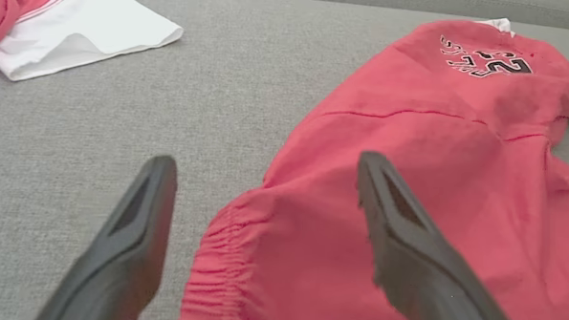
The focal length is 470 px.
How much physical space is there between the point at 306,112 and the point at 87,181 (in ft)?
0.45

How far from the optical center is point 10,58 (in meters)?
0.29

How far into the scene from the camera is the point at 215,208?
23.3 centimetres

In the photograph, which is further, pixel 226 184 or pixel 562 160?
pixel 562 160

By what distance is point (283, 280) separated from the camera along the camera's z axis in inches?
6.83

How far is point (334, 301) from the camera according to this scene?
184 mm

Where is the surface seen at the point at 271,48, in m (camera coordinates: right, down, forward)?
(-0.011, -0.087, 0.358)

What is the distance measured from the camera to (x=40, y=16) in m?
0.33

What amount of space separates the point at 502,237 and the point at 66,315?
199mm

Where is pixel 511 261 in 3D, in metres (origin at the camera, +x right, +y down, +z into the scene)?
(0.096, 0.043, 0.205)

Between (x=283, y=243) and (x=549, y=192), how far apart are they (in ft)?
0.59

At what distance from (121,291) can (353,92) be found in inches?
6.98

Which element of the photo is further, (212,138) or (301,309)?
(212,138)

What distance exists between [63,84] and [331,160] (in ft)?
0.63

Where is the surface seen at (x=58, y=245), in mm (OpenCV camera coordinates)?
(-101, 38, 206)

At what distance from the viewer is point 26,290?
0.19 meters

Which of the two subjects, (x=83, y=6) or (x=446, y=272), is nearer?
(x=446, y=272)

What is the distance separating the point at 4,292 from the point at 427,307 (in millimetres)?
182

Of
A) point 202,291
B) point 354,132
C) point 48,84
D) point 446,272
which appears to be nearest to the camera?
point 446,272

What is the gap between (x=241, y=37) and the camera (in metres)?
0.37

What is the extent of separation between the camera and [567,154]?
307 mm

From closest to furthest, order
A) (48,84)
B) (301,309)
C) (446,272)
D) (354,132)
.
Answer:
(446,272) < (301,309) < (354,132) < (48,84)

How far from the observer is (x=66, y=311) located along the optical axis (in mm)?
68
